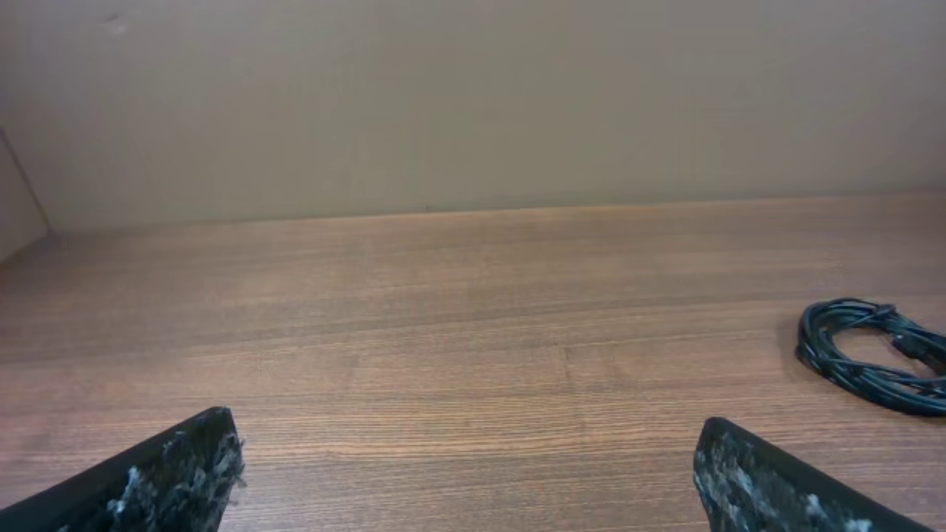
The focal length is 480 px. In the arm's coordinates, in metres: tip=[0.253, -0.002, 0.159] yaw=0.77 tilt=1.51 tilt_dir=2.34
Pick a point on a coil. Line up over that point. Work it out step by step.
Coil: at (875, 352)
Spot straight below the gripper: below the picture
Offset right in the picture ≈ 0.298 m
Offset up in the picture ≈ 0.215 m
Picture right, in the arm's axes = (cos(yaw), sin(yaw)) = (cos(0.77), sin(0.77)) = (0.718, 0.696)
Picture up, in the arm's axes = (-sin(yaw), cos(yaw)) = (-0.696, 0.718)
Move = offset right · picture right + offset up · picture up = 0.298 · (0.718, 0.696) + 0.215 · (-0.696, 0.718) = (0.064, 0.362) m
New position = tip + move = (0.253, -0.002) + (0.064, 0.362) = (0.317, 0.360) m
Length of the move = √(0.064² + 0.362²) = 0.368 m
Lined up before the move (within 0.02 m)? 0.368 ≥ 0.02, so no
